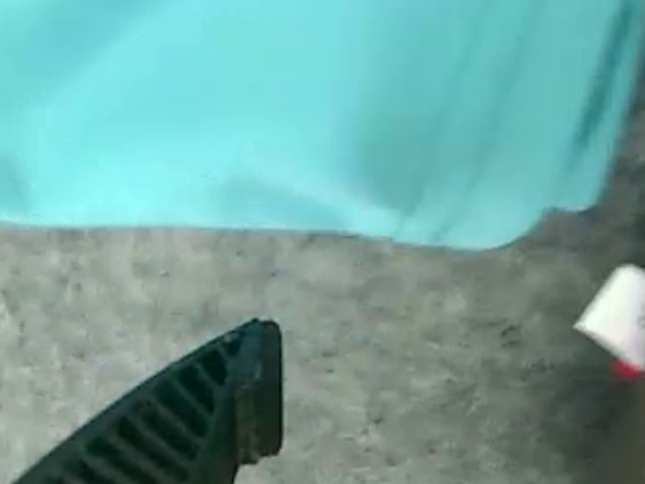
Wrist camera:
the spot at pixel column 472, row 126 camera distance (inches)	6
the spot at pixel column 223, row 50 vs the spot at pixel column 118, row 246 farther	spot at pixel column 118, row 246
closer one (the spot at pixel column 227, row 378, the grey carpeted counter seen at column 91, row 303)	spot at pixel column 227, row 378
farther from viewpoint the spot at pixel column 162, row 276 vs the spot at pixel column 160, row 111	spot at pixel column 162, row 276
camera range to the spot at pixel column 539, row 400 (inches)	7
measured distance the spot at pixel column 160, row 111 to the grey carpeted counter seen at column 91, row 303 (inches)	2
